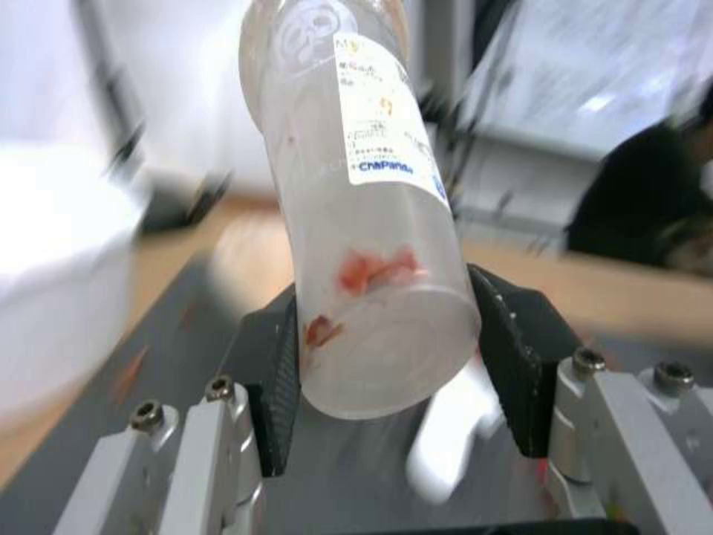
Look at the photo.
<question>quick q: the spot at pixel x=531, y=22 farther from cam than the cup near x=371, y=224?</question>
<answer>yes</answer>
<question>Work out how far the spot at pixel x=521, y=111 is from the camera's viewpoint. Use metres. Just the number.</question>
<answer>2.507</answer>
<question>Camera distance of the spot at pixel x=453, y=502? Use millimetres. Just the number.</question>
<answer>252</answer>
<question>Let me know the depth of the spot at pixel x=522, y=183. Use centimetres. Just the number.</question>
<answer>289.4</answer>
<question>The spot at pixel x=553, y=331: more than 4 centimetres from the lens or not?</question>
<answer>yes</answer>
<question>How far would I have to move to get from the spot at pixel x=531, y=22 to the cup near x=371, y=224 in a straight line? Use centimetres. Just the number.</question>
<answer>278.5</answer>
